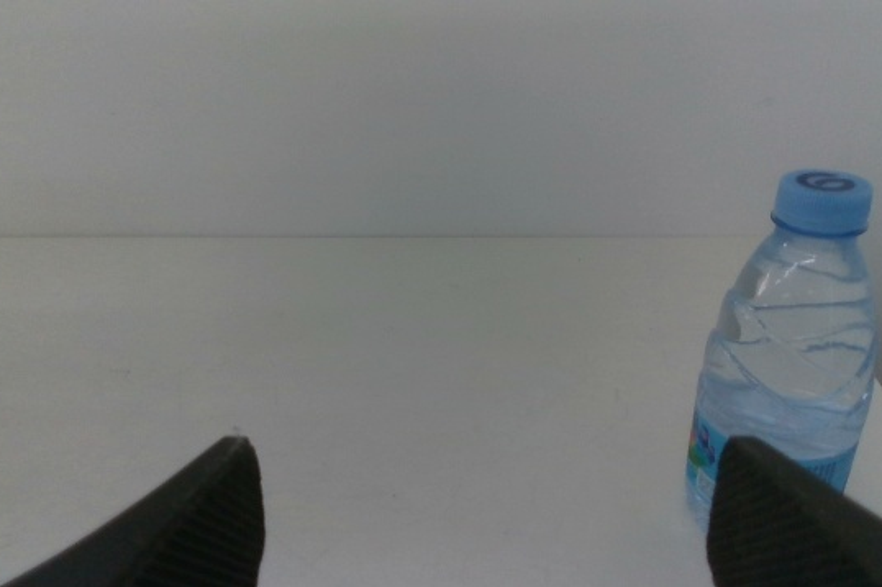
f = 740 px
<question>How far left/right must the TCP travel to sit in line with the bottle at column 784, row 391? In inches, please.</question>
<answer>4.5 in to the right.</answer>
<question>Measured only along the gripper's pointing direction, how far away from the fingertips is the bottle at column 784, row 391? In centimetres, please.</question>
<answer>About 14.3 cm.</answer>
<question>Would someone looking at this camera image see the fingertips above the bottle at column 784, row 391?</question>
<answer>No.</answer>
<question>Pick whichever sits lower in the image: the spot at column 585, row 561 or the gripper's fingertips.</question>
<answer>The spot at column 585, row 561.</answer>
